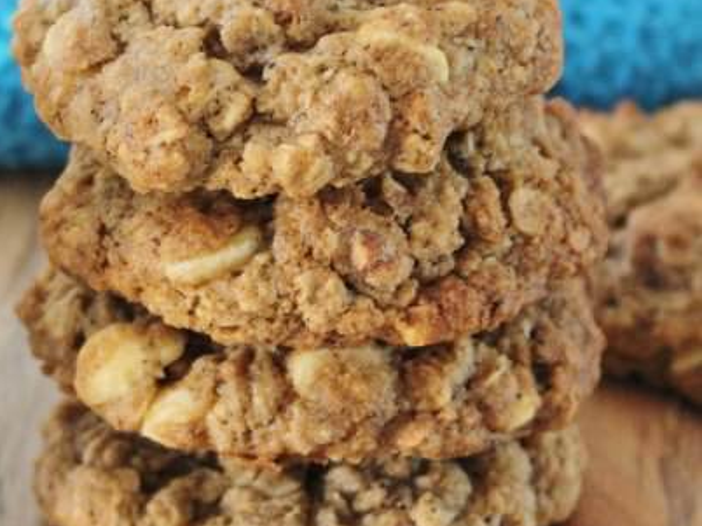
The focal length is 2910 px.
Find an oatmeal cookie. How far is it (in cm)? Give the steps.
Location: (318, 381)
Endpoints: (46, 371), (591, 392)
Apparent span = sqrt((591 - 46)**2 + (392 - 371)**2) = 545 px
Actual span ~ 7.2 cm
Distance = focal length * actual span / apparent span = 2910 * 7.2 / 545 = 38.4 cm
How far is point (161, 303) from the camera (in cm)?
37.5
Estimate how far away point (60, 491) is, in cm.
40.8
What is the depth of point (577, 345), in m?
0.40
